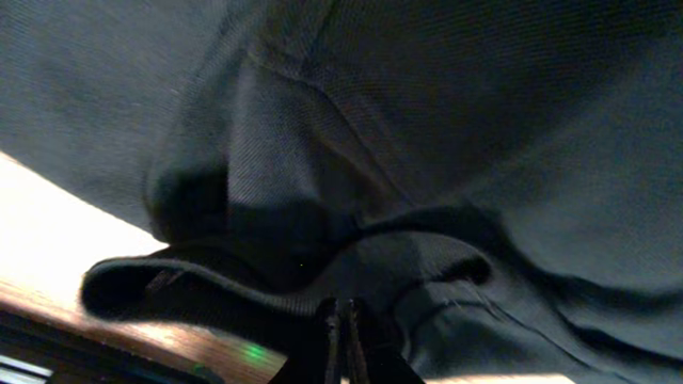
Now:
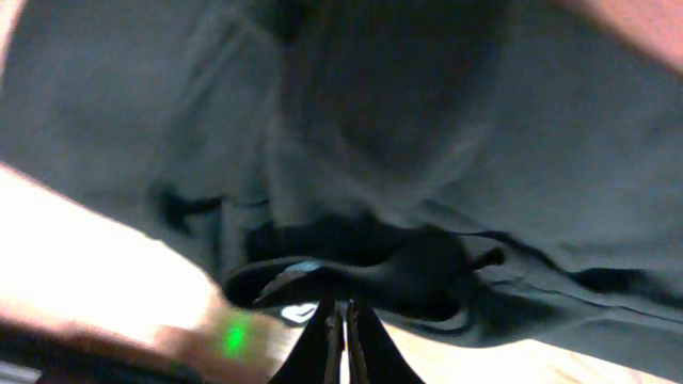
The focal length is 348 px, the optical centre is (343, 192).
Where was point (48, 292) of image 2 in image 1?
[61, 285]
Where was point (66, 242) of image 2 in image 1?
[77, 236]
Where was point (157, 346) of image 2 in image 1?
[177, 347]
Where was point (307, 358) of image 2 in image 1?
on the gripper
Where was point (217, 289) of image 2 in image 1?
hidden
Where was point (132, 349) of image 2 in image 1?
[151, 348]
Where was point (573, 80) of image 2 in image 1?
out of view
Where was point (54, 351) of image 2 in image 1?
[70, 343]
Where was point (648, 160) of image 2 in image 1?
out of view
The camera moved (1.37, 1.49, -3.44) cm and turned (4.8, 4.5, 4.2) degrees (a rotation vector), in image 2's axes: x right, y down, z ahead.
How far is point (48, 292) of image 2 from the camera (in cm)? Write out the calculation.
Same point in image 1: (61, 285)
Lens distortion: small
Without the rotation = (61, 285) rotated by (-4.8, -4.5, -4.2) degrees = (12, 349)
Disparity in y = 349 - 292 = 57 px
Pixels from centre = 349 - 192 = 157 px
Depth = (focal length * move down - pixels from centre * move ahead) / disparity = (348 * 1.49 - 157 * (-3.44)) / 57 = (518.52 - (-540.08)) / 57 = 1058.6 / 57 = 18.6 cm
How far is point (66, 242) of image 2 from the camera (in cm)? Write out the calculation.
Same point in image 1: (77, 236)
Lens distortion: small
Without the rotation = (77, 236) rotated by (-4.8, -4.5, -4.2) degrees = (31, 292)
Disparity in y = 292 - 242 = 50 px
Pixels from centre = 292 - 192 = 100 px
Depth = (focal length * move down - pixels from centre * move ahead) / disparity = (348 * 1.49 - 100 * (-3.44)) / 50 = (518.52 - (-344)) / 50 = 862.52 / 50 = 17.3 cm
